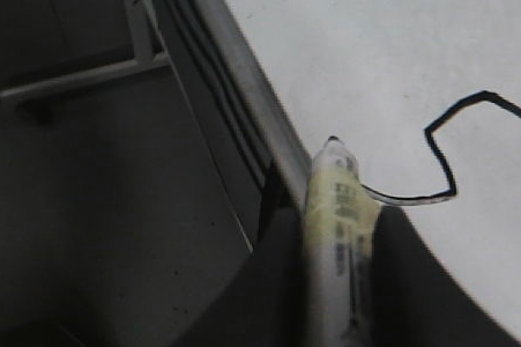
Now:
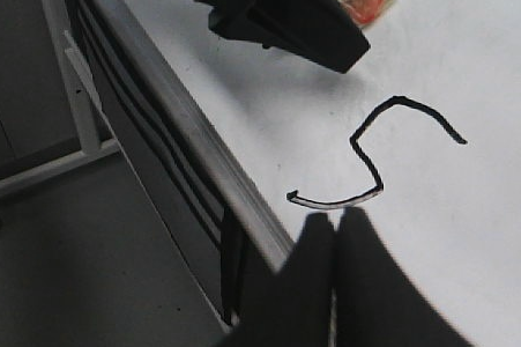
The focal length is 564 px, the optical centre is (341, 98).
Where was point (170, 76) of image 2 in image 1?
[231, 22]
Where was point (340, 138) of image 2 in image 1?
[413, 126]
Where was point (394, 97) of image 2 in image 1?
[484, 92]
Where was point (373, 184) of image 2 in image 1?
[446, 187]
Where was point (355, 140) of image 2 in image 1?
[430, 132]
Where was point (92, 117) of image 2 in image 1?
[147, 28]
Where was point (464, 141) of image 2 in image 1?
out of view
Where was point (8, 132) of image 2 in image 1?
[66, 32]
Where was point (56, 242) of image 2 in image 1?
[104, 144]
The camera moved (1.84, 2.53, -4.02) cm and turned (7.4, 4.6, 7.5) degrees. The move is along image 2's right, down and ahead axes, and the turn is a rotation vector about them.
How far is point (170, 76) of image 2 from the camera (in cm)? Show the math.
Match in image 1: (231, 22)
Lens distortion: small
Without the rotation = (231, 22) rotated by (-7.4, -4.6, -7.5) degrees = (180, 112)
Parallax in y = 112 - 76 = 36 px
Pixels from centre = 112 - 98 = 14 px
Depth = (focal length × move down - pixels from centre × move ahead) / parallax = (564 × 2.53 - 14 × (-4.02)) / 36 = (1426.92 - (-56.28)) / 36 = 1483.2 / 36 = 41.2 cm
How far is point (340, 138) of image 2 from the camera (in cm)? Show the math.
Match in image 1: (413, 126)
Lens distortion: small
Without the rotation = (413, 126) rotated by (-7.4, -4.6, -7.5) degrees = (376, 192)
Parallax in y = 192 - 138 = 54 px
Pixels from centre = 192 - 98 = 94 px
Depth = (focal length × move down - pixels from centre × move ahead) / parallax = (564 × 2.53 - 94 × (-4.02)) / 54 = (1426.92 - (-377.88)) / 54 = 1804.8 / 54 = 33.4 cm
